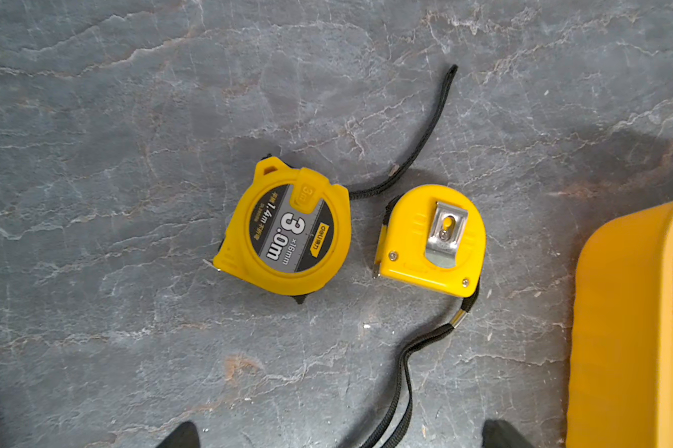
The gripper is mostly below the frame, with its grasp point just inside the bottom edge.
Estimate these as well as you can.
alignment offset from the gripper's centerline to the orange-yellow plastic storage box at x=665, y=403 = 144 millimeters right, 33 millimeters down
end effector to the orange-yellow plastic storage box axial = 41 millimeters
